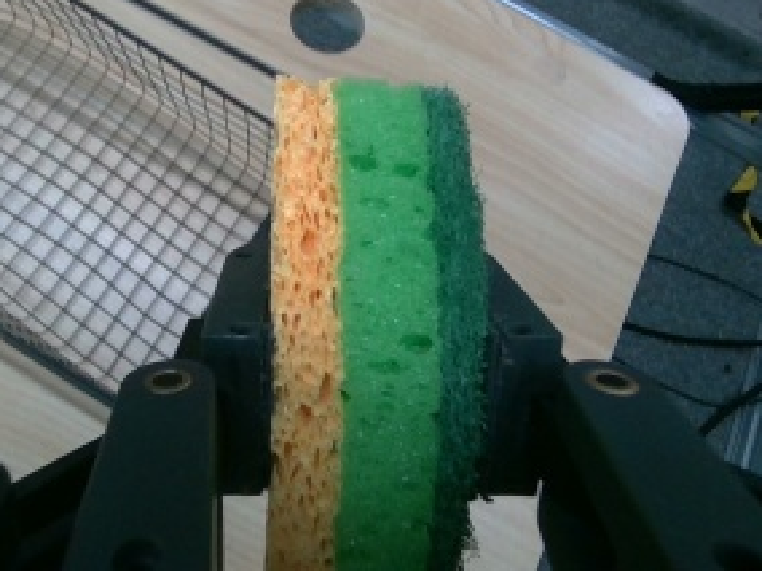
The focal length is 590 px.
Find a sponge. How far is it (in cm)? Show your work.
Pixel: (379, 296)
Opposite edges: (274, 322), (483, 324)
Apparent size = √((483 - 274)² + (324 - 322)²) = 209 px
Real size ≈ 2.7 cm
Depth = focal length · real size / apparent size = 590 · 2.7 / 209 = 7.6 cm
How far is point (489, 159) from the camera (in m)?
0.37
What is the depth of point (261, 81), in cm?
36.3
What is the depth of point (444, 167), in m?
0.08
